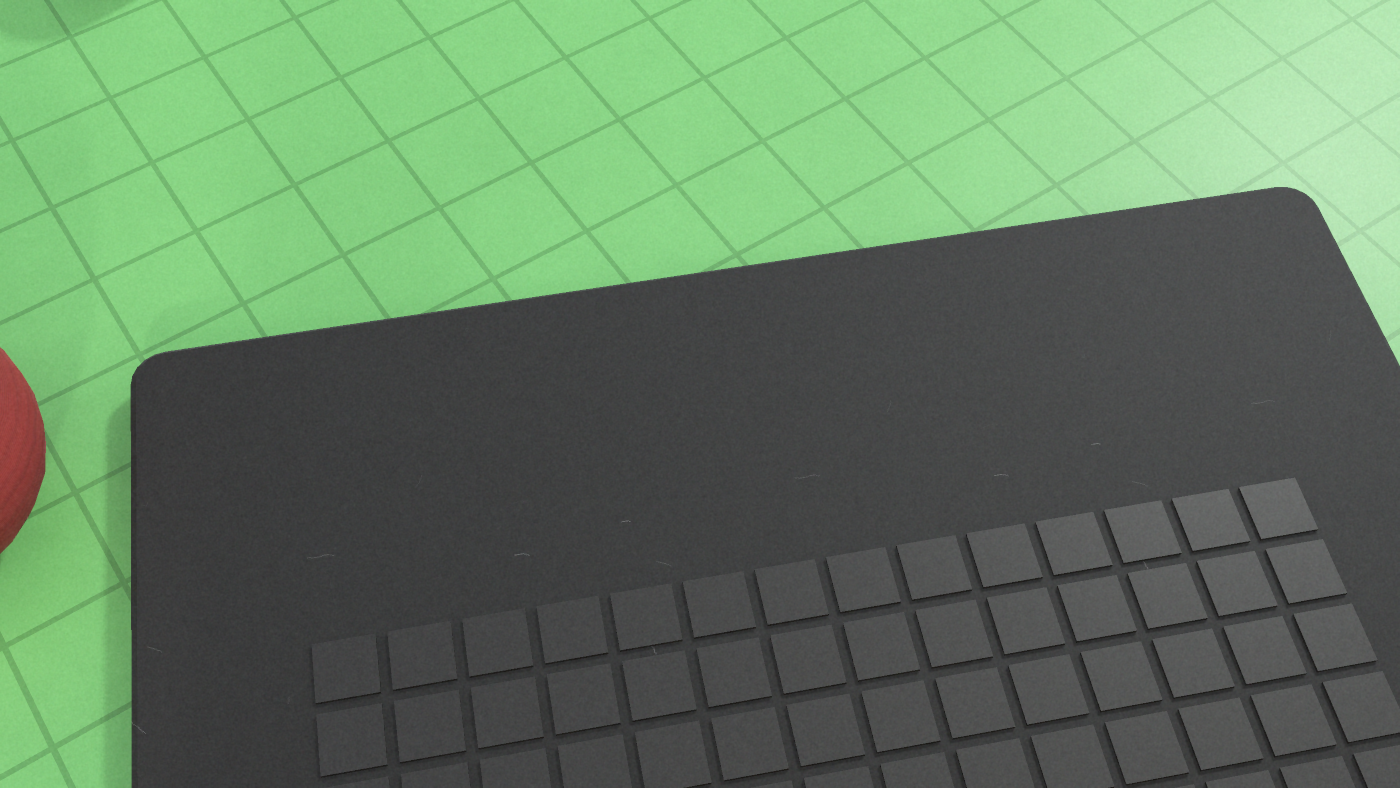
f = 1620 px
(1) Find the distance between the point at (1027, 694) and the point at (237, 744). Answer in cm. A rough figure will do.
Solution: 19 cm
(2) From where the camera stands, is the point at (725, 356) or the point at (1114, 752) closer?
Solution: the point at (1114, 752)
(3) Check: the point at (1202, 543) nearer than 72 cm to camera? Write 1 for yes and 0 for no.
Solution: 1
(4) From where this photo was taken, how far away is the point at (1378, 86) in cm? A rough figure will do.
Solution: 53 cm
